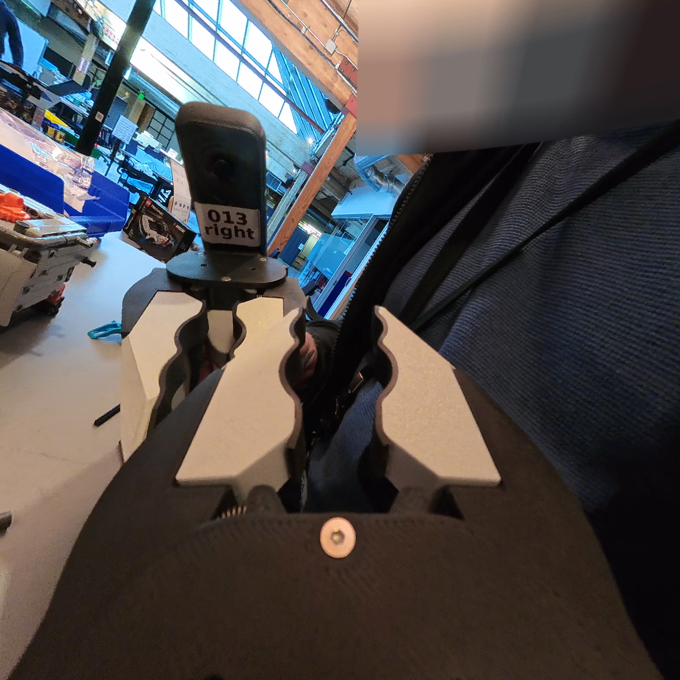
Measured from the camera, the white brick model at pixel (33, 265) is 202 mm away.
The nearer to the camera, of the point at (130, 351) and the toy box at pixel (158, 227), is the point at (130, 351).
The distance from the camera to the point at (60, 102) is 3808 mm.
